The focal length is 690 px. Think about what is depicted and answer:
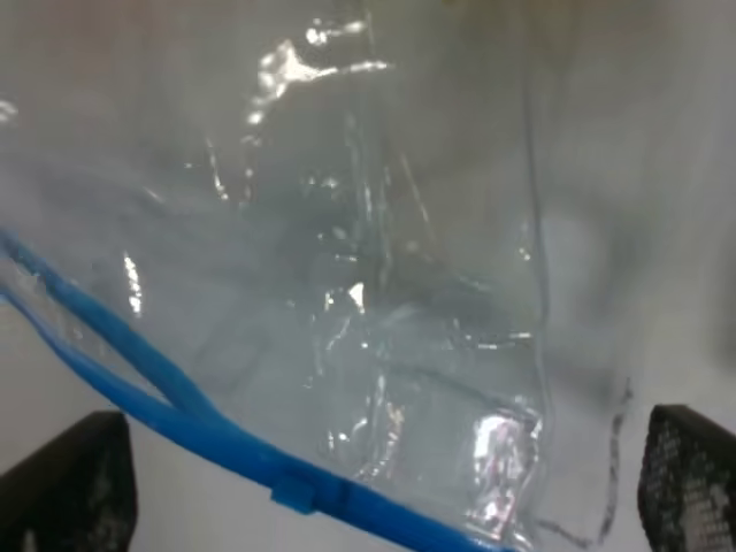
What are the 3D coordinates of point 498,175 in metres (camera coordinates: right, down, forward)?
(0.035, -0.028, 0.183)

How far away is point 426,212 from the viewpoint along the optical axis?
20.0 centimetres

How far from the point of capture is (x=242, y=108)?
0.253 metres

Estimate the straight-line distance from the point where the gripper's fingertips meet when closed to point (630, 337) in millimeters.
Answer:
74

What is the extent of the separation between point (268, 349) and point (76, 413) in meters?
0.159

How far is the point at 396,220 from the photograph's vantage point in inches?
8.17

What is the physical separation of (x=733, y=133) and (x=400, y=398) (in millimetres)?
114

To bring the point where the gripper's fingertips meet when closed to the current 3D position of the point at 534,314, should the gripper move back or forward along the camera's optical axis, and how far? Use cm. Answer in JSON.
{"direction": "forward", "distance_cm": 6.0}

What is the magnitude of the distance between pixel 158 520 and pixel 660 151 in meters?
0.269

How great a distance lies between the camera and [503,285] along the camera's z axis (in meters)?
0.185

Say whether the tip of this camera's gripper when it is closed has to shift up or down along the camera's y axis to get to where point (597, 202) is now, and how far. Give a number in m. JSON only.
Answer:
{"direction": "up", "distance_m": 0.049}

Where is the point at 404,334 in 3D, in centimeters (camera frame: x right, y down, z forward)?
(1.2, 1.6, 20.9)

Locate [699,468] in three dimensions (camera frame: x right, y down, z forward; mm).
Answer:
(49, 28, 103)

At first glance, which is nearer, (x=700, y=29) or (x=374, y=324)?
(x=700, y=29)

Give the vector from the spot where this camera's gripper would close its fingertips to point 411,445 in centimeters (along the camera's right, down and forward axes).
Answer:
(0.9, 1.9, 9.0)

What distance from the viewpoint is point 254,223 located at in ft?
0.832

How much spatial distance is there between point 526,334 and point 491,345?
0.037 feet

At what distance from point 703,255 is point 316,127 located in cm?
12.5

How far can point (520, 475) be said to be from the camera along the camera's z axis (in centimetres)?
18.5

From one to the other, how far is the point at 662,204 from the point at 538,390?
5.6 cm

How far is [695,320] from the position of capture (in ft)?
0.504

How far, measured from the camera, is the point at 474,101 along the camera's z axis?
18.6cm

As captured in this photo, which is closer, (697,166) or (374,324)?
(697,166)

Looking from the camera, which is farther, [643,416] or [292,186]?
[292,186]

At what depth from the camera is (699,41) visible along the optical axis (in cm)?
14.9
